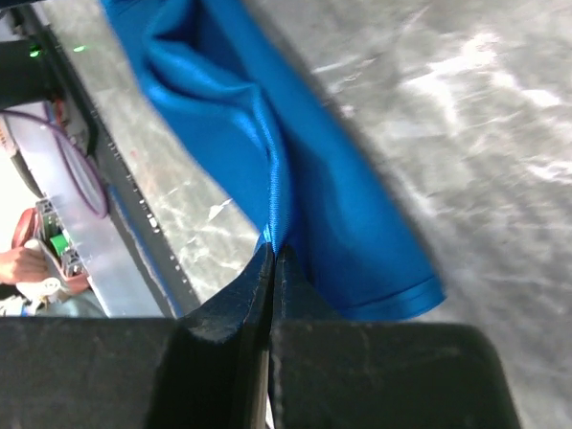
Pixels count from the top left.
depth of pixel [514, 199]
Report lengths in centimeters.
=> Pixel [514, 199] sits 11.3cm from the camera.
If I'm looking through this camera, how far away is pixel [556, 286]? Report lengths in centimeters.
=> Seen from the camera, pixel [556, 286] lies at a depth of 11.4cm.
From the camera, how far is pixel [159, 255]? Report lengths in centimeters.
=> In camera coordinates, pixel [159, 255] has a depth of 38.5cm.
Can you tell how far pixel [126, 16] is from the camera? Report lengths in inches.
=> Measured from the camera, pixel [126, 16] is 8.1in away.
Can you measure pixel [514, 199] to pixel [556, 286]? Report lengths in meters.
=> Between pixel [514, 199] and pixel [556, 286], the distance is 0.030m.
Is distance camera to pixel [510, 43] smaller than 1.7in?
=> no
